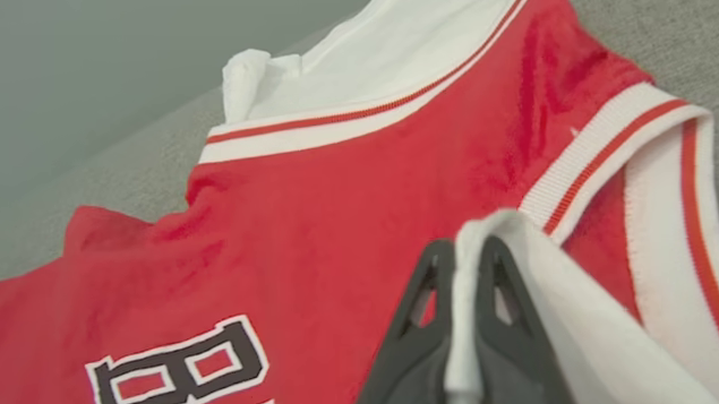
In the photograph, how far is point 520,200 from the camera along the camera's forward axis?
0.478 feet

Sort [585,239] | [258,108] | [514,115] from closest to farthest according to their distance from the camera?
[585,239]
[514,115]
[258,108]

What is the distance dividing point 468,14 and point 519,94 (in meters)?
0.067

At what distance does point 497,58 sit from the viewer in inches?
6.69

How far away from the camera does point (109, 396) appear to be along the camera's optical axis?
19.6cm

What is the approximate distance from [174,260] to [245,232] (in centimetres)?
3.1

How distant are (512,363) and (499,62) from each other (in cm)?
11.8

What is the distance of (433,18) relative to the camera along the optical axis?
23.4cm

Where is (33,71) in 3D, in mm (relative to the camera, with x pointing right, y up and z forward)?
(-363, 146, 682)

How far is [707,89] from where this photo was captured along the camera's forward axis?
140 millimetres

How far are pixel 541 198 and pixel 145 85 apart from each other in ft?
2.103

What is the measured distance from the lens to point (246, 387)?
17.4cm

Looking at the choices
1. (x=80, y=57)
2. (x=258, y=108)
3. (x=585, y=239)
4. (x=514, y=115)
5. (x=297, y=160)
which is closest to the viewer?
(x=585, y=239)

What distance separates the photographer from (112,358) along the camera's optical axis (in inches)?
8.02

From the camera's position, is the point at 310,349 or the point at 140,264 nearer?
the point at 310,349

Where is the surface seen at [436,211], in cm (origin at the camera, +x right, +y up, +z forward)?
(2.3, -0.3, 16.5)

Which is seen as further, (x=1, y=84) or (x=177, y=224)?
(x=1, y=84)

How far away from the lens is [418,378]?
0.074 metres

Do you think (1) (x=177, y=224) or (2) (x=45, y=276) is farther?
(2) (x=45, y=276)

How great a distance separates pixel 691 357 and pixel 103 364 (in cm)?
18.4

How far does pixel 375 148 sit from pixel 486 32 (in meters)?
0.056

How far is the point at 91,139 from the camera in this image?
768 millimetres

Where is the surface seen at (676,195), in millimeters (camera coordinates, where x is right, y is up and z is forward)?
(77, 2, 127)
